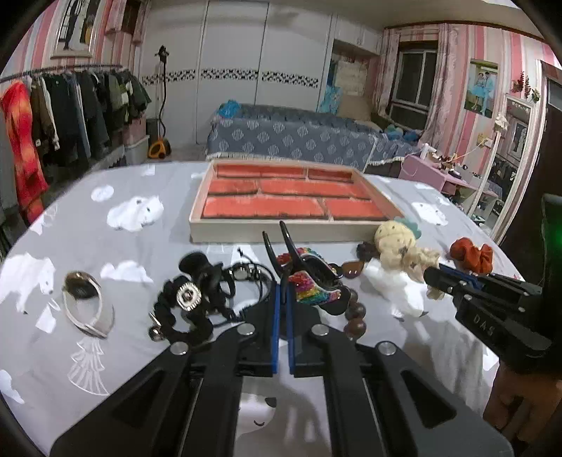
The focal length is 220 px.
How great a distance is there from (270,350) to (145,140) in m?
3.235

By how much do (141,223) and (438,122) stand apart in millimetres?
2733

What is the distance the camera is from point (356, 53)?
2655 mm

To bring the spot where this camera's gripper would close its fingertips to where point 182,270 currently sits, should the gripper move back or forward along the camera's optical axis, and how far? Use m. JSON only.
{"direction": "forward", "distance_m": 0.052}

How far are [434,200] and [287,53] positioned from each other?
3.302 meters

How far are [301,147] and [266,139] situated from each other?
264 mm

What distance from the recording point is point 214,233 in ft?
0.842

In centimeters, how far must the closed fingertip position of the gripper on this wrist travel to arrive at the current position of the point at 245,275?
10.1

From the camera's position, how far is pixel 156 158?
254.2 cm

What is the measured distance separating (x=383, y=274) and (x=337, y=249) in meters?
0.070

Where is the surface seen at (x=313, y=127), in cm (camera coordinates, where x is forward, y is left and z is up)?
(142.0, -23.4, 74.0)

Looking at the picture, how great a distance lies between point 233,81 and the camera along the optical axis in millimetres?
2635

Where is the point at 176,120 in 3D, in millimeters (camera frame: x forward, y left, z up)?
(2769, 1626, 1718)

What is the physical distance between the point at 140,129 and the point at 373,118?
139.82 inches

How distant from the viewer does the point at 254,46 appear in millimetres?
2332

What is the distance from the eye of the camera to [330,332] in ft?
0.238

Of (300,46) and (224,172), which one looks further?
(300,46)

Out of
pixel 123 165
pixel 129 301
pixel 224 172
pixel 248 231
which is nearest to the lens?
pixel 129 301

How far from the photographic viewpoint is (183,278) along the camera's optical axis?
0.563 ft

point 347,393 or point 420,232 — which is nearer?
point 347,393

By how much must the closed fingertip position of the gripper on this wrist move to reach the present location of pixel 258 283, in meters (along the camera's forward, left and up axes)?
(0.092, 0.024, -0.021)

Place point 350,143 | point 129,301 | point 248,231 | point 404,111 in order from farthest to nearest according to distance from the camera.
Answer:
point 404,111
point 350,143
point 248,231
point 129,301

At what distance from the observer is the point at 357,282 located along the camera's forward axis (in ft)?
0.781

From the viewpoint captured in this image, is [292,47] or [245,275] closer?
[245,275]

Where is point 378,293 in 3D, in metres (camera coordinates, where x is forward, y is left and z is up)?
(0.226, -0.113, -0.073)

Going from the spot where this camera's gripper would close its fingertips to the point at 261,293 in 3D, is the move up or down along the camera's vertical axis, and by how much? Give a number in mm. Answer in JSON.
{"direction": "down", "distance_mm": 28}

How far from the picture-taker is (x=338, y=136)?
148.6 cm
